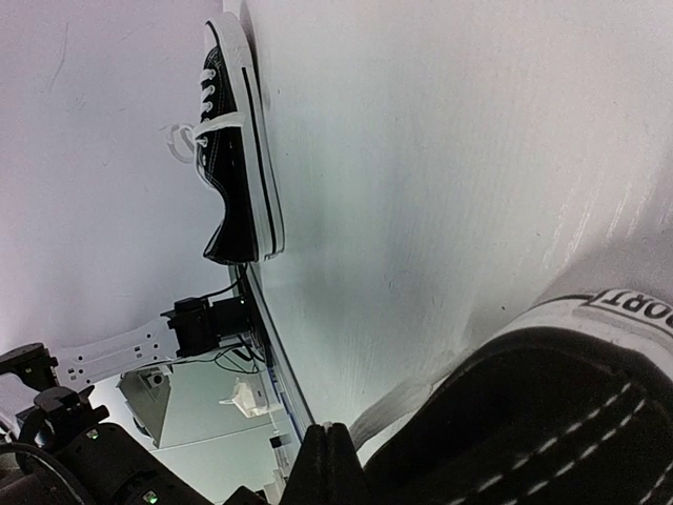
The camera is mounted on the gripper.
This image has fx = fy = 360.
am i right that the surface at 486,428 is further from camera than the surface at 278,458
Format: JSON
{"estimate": false}

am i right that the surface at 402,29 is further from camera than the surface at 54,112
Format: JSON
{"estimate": false}

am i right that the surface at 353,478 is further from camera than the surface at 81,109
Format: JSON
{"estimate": false}

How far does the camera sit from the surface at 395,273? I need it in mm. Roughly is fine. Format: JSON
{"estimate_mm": 140}

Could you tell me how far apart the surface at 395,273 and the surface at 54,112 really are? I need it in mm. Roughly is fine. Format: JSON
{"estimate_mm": 613}

